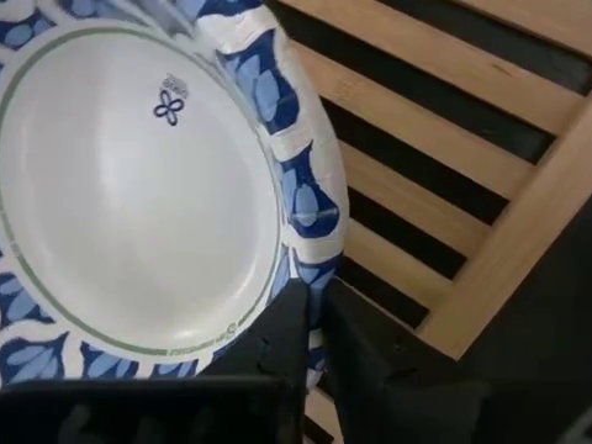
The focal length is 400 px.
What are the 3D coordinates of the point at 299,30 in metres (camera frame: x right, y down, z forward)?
(0.001, -0.084, 0.175)

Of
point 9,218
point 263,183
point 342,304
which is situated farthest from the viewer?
point 9,218

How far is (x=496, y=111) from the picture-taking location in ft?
0.502

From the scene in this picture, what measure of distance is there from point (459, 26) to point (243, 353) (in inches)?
5.88

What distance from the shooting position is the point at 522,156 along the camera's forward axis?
0.151 meters

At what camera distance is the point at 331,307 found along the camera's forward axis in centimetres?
8.8

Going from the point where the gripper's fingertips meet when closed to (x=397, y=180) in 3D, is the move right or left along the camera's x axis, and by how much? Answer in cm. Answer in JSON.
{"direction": "right", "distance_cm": 3.7}

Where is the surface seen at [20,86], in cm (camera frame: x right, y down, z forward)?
(-10.3, -5.0, 14.4)

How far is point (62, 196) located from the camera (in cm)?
15.7

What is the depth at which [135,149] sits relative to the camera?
149 millimetres

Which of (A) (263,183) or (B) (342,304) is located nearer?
(B) (342,304)

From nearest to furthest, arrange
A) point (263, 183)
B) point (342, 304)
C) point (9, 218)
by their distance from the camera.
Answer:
point (342, 304) < point (263, 183) < point (9, 218)

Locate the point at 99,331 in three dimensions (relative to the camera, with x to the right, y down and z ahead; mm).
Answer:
(-78, 43, 154)

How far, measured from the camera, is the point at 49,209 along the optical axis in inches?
6.18

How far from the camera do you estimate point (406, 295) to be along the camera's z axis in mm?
173

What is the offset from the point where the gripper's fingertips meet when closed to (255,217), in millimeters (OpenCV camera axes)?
(-19, -22, 25)

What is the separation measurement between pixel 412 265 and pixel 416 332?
2.8cm

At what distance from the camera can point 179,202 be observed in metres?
0.146

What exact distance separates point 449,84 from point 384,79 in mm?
25

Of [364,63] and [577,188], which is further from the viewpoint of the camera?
[364,63]

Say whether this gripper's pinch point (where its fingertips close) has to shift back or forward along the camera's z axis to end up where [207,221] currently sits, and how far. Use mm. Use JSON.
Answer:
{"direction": "forward", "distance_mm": 34}

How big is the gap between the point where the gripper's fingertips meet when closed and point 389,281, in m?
0.074

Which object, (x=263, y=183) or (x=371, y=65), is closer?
(x=263, y=183)

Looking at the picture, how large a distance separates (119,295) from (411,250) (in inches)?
4.77

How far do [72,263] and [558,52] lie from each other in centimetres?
20.1

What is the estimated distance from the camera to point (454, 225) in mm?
162

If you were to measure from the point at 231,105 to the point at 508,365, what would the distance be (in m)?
0.151
